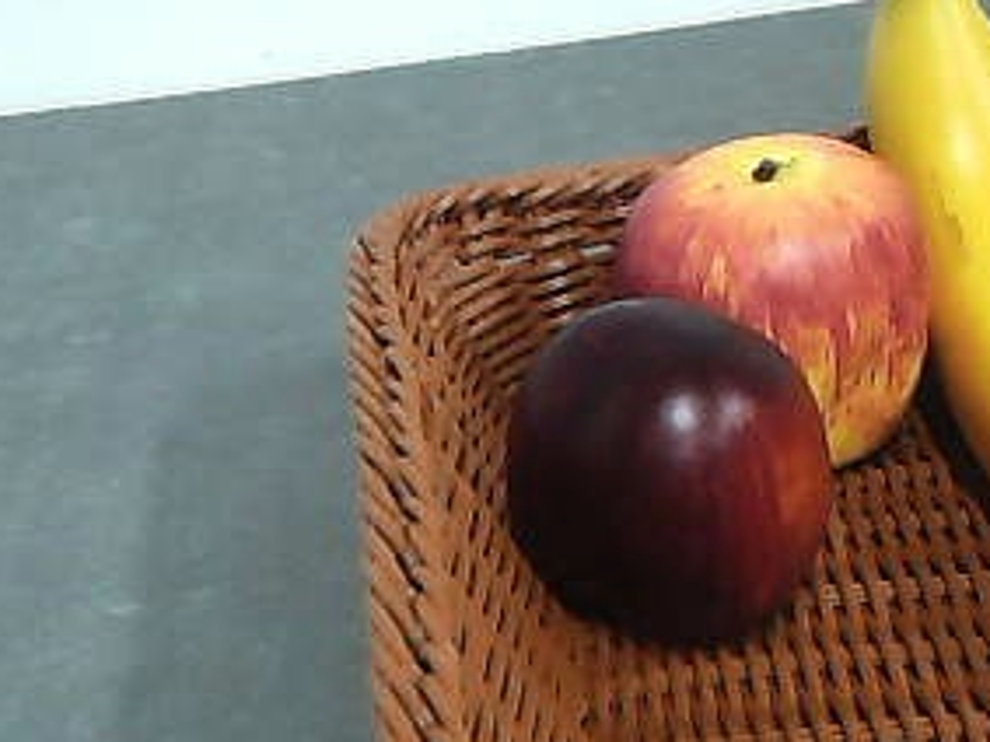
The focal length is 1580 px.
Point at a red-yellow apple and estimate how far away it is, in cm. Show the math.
Position in the image: (778, 229)
Opposite edges: (675, 169), (921, 359)
Size in the image = √((921 − 675)² + (359 − 169)²) = 311 px
Physical size ≈ 6.8 cm
Depth = focal length × physical size / size in the image = 1580 × 6.8 / 311 = 34.5 cm
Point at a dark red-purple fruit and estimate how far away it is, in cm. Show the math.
Position in the image: (669, 446)
Opposite edges: (669, 299), (669, 642)
Size in the image = 642 − 299 = 343 px
Physical size ≈ 6.8 cm
Depth = focal length × physical size / size in the image = 1580 × 6.8 / 343 = 31.3 cm
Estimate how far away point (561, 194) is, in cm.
39.7
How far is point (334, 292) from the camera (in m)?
0.505
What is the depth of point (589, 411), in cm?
30.2
